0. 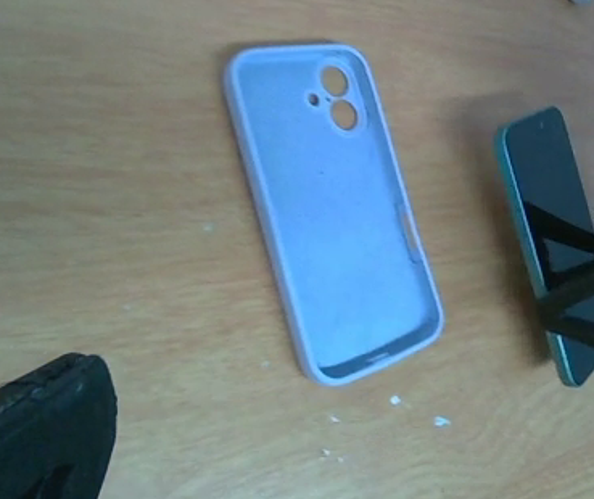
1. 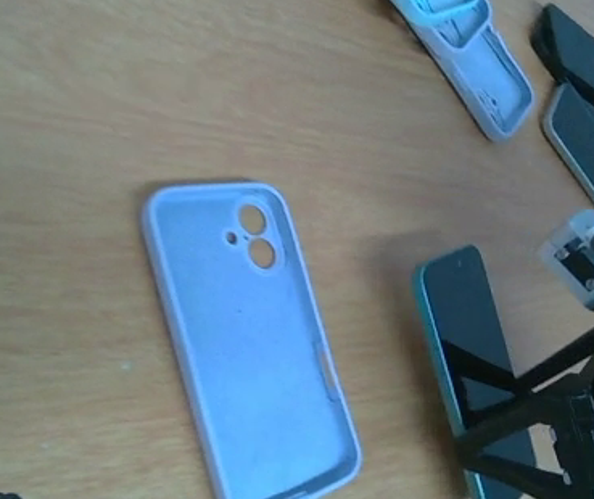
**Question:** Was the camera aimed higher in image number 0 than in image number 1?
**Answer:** No

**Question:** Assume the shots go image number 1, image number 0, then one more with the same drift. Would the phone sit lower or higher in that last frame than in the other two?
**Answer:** Higher

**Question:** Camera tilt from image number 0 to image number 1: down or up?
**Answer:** Up

